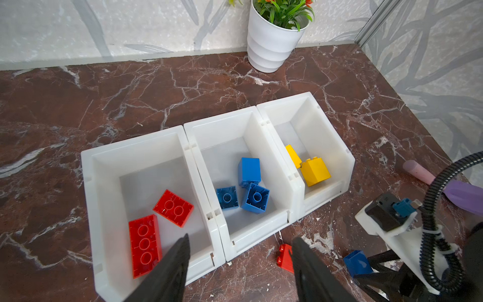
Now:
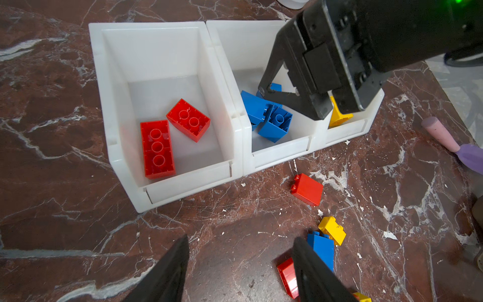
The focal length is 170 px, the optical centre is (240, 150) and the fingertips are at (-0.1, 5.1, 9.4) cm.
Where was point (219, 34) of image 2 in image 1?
[195, 133]
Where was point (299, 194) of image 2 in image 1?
[284, 268]
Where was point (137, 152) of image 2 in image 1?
[125, 255]
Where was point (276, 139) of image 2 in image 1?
[258, 212]
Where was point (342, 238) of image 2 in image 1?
out of view
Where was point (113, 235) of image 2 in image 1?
out of view
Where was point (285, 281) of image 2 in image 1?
out of view
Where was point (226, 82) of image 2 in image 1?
[202, 182]
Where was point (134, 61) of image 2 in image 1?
[123, 164]
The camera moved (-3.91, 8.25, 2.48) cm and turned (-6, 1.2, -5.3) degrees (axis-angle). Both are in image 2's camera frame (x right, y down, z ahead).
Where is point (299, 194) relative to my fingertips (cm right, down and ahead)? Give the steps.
In image 1: (284, 268)
Lens distortion: small, but non-square pixels can throw off triangulation
Depth by eye ~ 24.4 cm
Right of the camera ~ 8.5 cm
Down from the camera ~ 5.9 cm
Offset = (right, down, depth) - fingertips = (8.5, 5.9, 24.4) - (-0.1, 5.1, 9.4) = (8.6, 0.8, 15.0) cm
Is that point where the fingertips would close? no
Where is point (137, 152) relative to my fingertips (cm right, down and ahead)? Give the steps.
In image 1: (125, 255)
Lens distortion: small, but non-square pixels can throw off triangulation
Depth by eye ~ 19.2 cm
Right of the camera = (x - centre x) * depth / focal length = (137 - 240) * 19.2 / 170 = -11.6 cm
Down from the camera = (y - centre y) * depth / focal length = (152 - 150) * 19.2 / 170 = 0.2 cm
Offset = (right, down, depth) - fingertips = (-11.6, 0.2, 19.2) - (-0.1, 5.1, 9.4) = (-11.5, -4.9, 9.8) cm
Is that point where the fingertips would close? no
